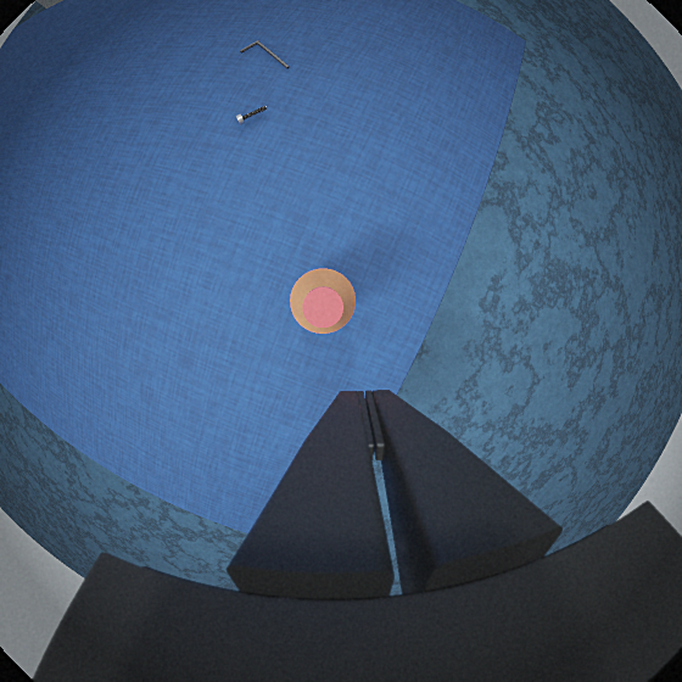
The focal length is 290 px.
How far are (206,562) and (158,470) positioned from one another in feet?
5.577

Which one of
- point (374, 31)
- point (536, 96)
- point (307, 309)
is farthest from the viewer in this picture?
point (536, 96)

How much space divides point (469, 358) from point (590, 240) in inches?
37.27

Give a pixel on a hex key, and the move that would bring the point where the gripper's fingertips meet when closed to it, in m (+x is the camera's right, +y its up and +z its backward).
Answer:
(267, 50), offset (-0.114, 0.434, -0.129)

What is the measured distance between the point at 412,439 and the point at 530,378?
1.406 m

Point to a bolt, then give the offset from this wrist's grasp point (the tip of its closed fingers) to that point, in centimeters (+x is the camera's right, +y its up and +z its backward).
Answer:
(250, 115), offset (-12.4, 30.9, -15.5)

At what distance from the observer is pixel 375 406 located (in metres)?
0.100

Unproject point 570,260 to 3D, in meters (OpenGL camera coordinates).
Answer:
(1.099, 0.388, -1.016)

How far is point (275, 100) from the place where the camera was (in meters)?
0.273

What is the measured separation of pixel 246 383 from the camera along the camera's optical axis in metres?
0.365

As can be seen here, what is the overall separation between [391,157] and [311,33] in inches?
10.03

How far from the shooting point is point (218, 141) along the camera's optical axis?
0.929 feet

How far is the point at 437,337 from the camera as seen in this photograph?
41.94 inches

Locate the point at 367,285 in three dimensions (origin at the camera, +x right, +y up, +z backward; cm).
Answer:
(3.2, 6.8, -34.4)

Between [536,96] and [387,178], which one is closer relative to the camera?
[387,178]

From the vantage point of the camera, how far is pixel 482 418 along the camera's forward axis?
1.178 m

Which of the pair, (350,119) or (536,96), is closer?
(350,119)

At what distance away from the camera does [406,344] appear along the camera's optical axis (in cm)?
36.5

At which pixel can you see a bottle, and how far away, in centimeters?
[323, 301], 20.6 centimeters

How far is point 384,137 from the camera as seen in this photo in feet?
0.972
